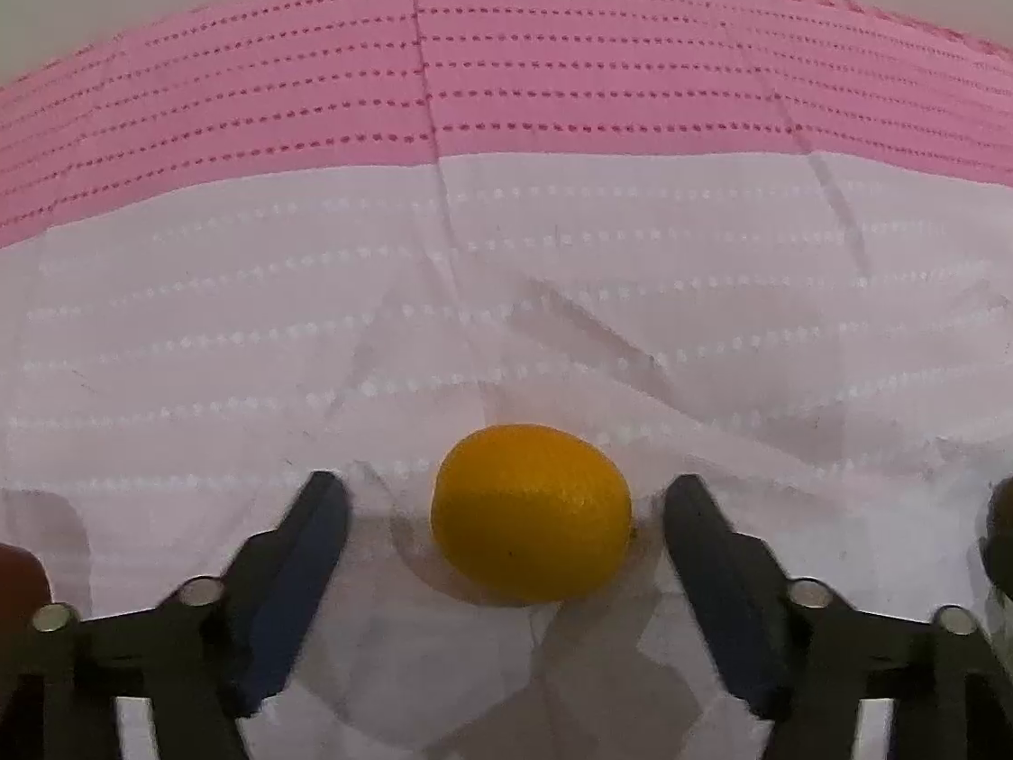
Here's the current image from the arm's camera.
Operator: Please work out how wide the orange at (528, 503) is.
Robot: 3.9 centimetres
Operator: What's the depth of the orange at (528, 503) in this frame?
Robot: 9.5 centimetres
